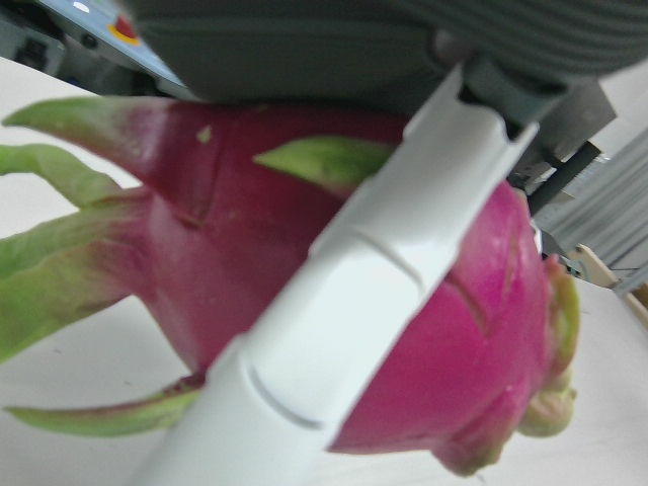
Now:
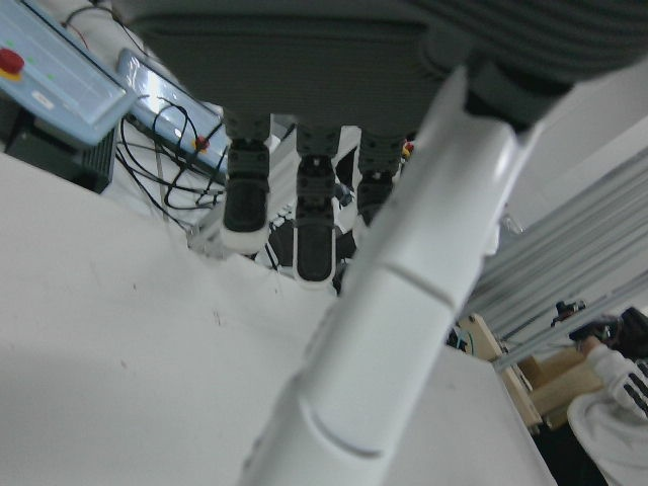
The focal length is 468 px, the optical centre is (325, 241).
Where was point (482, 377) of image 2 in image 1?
[609, 302]
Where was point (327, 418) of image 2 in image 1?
moved
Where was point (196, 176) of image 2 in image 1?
hidden
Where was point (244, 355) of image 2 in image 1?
hidden
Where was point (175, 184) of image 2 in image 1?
hidden
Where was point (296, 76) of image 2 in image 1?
moved
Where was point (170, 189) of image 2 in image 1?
hidden
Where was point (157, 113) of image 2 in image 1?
hidden
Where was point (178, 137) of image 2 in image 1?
hidden
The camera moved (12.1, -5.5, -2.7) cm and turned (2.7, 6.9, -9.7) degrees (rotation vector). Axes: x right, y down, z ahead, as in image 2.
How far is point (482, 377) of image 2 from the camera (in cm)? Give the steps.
Same point in image 1: (609, 302)
Lens distortion: small
Without the rotation = (609, 302) rotated by (-2.7, -6.9, 9.7) degrees = (524, 360)
Parallax in x = 524 − 482 = 42 px
Pixels from centre = 524 − 325 = 199 px
Depth = (focal length × move right − pixels from centre × move ahead) / parallax = (468 × 12.1 − 199 × (-2.7)) / 42 = (5662.8 − (-537.3)) / 42 = 6200.1 / 42 = 147.6 cm
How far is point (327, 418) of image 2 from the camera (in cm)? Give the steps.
Same point in image 1: it moved, so can't triangulate
Depth ≈ 6.2 cm
